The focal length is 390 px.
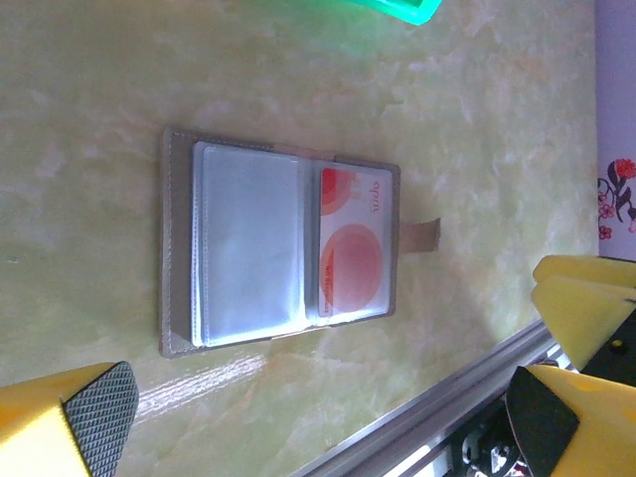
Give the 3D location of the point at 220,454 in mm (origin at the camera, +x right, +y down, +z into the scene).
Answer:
(-50, 110, 197)

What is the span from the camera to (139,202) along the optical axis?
170 millimetres

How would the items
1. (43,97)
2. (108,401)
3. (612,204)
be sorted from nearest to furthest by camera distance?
(108,401), (43,97), (612,204)

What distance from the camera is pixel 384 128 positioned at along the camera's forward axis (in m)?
0.266

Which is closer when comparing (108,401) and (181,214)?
(108,401)

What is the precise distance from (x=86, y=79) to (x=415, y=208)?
217 millimetres

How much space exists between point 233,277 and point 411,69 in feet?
0.663

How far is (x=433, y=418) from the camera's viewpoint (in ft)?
1.026

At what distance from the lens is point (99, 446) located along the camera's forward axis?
0.080 meters

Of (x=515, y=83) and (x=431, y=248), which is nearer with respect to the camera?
(x=431, y=248)

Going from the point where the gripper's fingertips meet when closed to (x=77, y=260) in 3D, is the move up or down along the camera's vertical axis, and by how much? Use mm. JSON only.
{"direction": "up", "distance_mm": 21}

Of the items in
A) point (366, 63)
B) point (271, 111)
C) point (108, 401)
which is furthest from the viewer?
point (366, 63)

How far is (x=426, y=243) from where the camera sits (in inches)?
11.69

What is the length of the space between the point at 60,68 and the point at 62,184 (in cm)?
4.5

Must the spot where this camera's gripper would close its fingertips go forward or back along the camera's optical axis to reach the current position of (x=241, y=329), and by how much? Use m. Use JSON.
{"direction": "forward", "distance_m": 0.098}

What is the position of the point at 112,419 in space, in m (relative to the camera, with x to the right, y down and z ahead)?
(-0.045, 0.040, 0.085)

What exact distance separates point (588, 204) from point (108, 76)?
572 millimetres

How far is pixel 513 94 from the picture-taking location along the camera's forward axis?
1.241 feet

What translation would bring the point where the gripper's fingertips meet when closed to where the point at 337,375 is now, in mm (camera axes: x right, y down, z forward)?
(11, 56, 149)

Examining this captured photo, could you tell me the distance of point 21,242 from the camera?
0.476ft

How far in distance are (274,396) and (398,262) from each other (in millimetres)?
124

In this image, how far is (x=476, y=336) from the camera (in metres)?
0.346

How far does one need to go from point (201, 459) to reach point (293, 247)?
11.5cm

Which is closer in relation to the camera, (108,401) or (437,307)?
(108,401)

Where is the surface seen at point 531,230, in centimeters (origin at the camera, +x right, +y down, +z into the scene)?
(22.5, -0.9, 41.0)

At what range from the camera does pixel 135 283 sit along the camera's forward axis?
170mm

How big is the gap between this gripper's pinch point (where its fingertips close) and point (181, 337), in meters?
0.106
